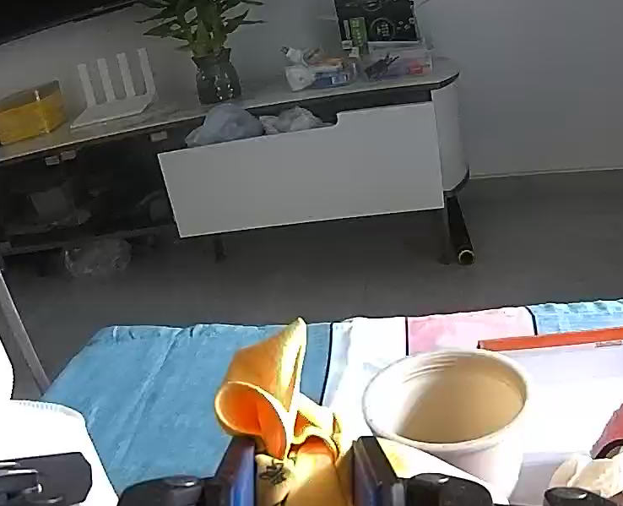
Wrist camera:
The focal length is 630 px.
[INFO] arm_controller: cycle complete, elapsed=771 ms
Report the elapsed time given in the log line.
The elapsed time is 771 ms.

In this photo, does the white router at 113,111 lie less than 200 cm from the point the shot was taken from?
yes

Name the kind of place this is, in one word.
Indoors

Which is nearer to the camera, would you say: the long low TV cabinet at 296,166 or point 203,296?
the long low TV cabinet at 296,166

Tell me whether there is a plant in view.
Yes, there is a green leafy plant in view.

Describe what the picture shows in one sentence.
A gripper holds a yellow-orange cloth beside a pale cup over a cloth-covered surface, with a low cabinet holding a plant and a router in the background.

